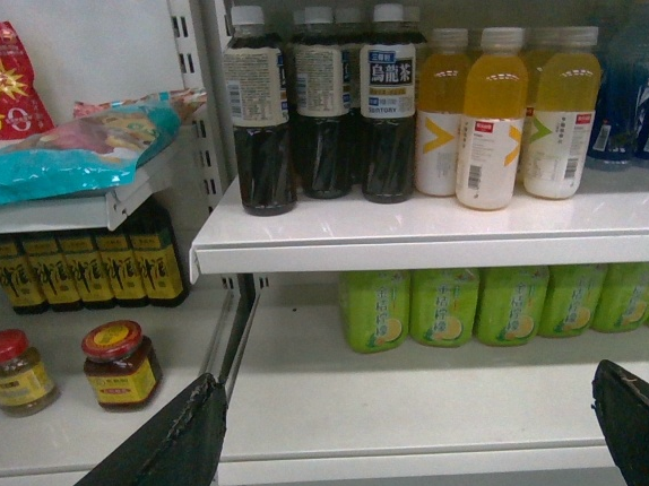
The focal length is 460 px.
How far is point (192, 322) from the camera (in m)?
0.794
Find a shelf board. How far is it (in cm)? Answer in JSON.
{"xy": [443, 237], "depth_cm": 47.7}
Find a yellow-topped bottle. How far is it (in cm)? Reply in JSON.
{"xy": [494, 106], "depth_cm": 46.9}
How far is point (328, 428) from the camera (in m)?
0.596
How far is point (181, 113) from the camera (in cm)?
64.3
